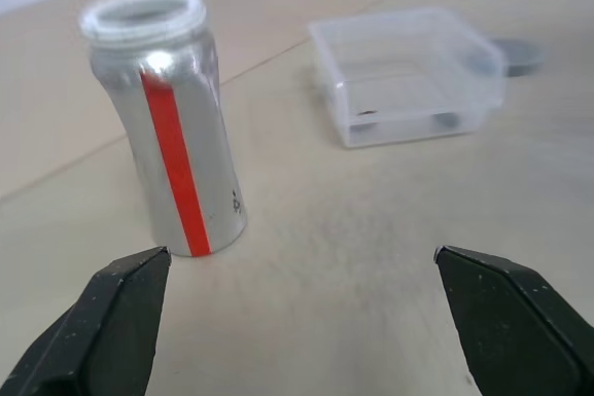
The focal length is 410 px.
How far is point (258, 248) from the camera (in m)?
0.21
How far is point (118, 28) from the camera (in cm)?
14.1
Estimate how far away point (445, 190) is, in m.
0.22
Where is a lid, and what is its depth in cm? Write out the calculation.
Location: (126, 21)
Edge pixels: (79, 24), (205, 13)
Span in the image = sqrt((205 - 79)^2 + (24 - 13)^2) = 126 px
True span: about 4.5 cm
Distance from the camera = focal length * true span / span in the image = 410 * 4.5 / 126 = 14.6 cm
